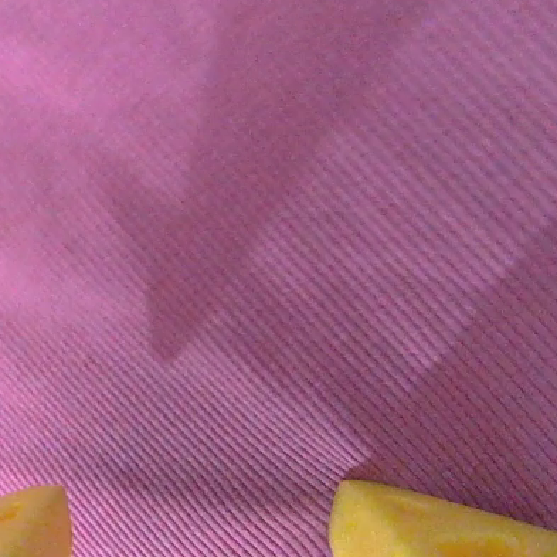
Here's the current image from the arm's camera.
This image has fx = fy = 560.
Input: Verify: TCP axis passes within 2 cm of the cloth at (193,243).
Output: no
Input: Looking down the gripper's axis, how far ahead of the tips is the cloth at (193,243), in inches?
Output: 0.6 in ahead.
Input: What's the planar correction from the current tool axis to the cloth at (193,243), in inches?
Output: Move 0.1 in left and 1.6 in up.
